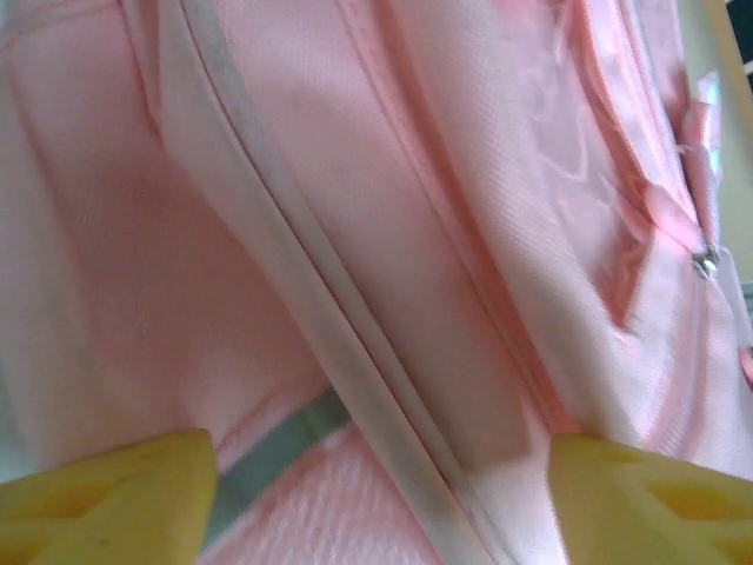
### Is the grey reflective strip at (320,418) at a distance of at most 32 mm from the gripper's fingertips, in a straight line? Answer in JSON.
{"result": true}

### In image coordinates, is the bag at (435,211) located right or left of the grey reflective strip? Answer in JSON.
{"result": "right"}

### In this photo, which way must the grey reflective strip travel vertically to reach the bag at (435,211): up or down? Answer in JSON.
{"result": "up"}

